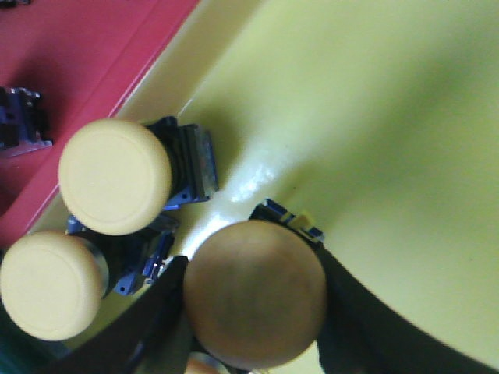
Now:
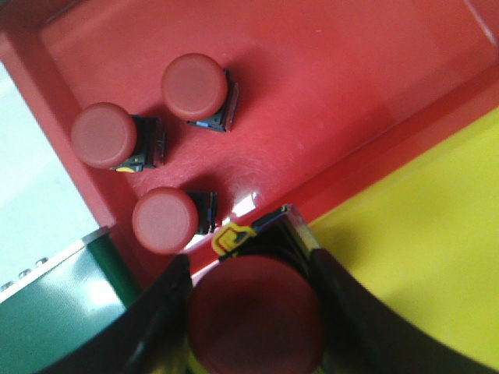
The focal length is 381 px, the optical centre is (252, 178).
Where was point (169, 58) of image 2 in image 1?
out of view
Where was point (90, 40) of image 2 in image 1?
out of view
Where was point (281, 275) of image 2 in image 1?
moved
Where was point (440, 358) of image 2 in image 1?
on the gripper
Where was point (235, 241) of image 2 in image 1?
moved
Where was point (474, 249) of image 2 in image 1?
[416, 46]
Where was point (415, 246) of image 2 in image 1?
[326, 74]
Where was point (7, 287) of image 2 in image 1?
out of view
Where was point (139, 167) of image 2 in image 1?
out of view
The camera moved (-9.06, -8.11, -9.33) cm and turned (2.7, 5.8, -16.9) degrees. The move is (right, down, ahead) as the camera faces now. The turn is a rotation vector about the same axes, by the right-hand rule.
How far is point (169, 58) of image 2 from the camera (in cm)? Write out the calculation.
Match in image 1: out of view, so can't triangulate
Estimated depth ≈ 29.7 cm
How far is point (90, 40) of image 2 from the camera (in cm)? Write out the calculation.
Match in image 1: out of view, so can't triangulate
Estimated depth ≈ 30.2 cm
